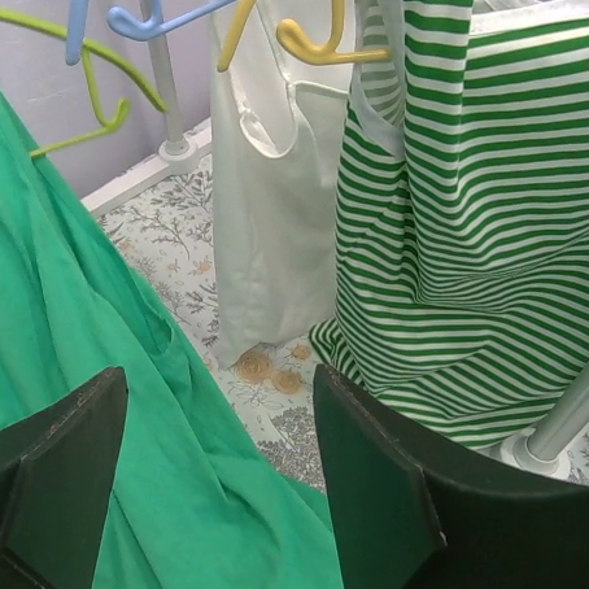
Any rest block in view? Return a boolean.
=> false
What is the forward (approach-axis) distance from the jaw tips to the fabric at (3, 321), in centimetres? Round it. Don't use digits.
=> fourteen centimetres
